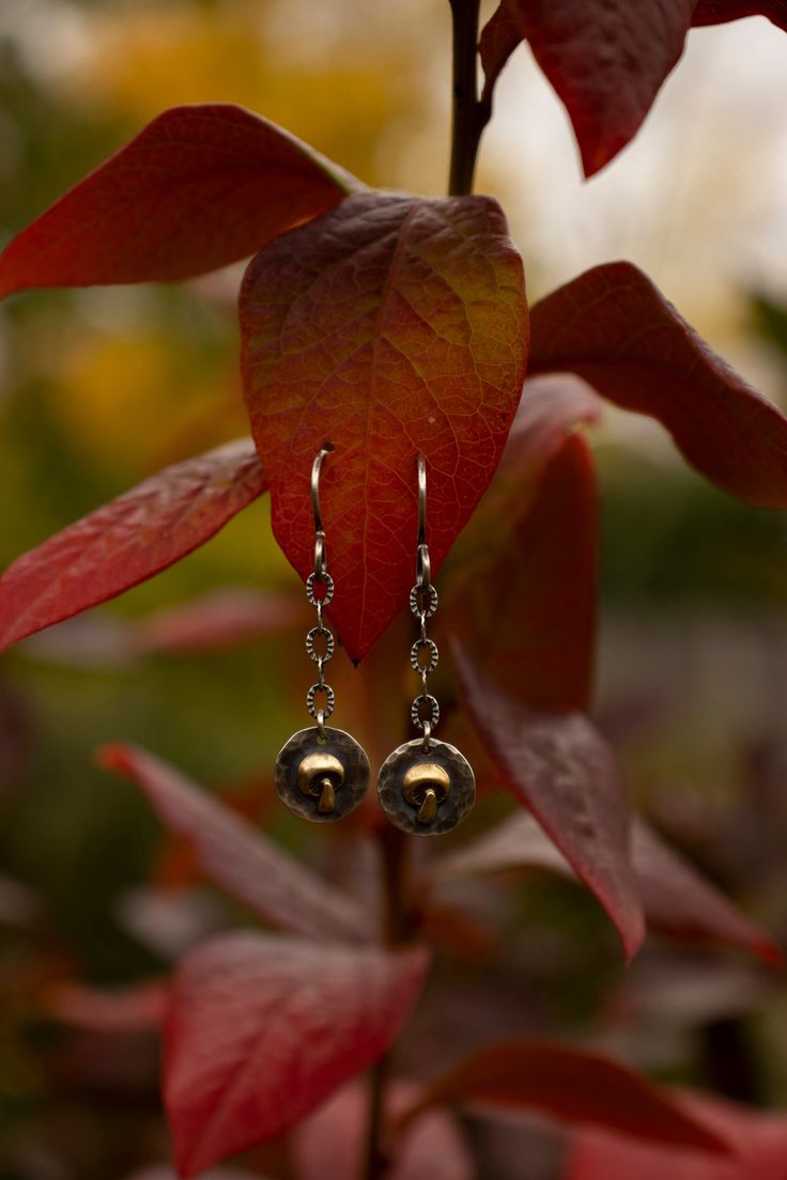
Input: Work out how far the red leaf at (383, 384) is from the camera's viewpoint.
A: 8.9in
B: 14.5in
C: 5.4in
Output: A: 8.9in
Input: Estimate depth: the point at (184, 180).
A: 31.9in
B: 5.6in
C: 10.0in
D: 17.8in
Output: C: 10.0in
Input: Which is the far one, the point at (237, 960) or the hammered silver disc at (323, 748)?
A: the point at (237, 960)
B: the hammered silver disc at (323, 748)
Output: A: the point at (237, 960)
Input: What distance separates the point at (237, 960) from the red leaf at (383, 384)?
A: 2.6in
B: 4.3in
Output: B: 4.3in
